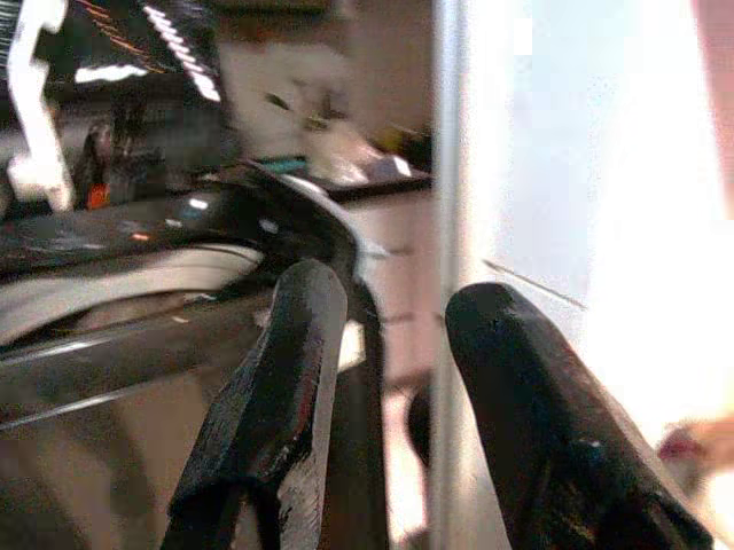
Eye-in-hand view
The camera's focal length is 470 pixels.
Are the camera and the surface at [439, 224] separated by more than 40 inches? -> No
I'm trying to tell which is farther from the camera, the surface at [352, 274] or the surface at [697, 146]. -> The surface at [352, 274]
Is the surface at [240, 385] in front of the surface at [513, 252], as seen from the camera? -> Yes
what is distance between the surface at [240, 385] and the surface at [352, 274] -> 16.3 inches
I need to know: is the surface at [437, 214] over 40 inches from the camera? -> No
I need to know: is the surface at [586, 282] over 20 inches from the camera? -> No
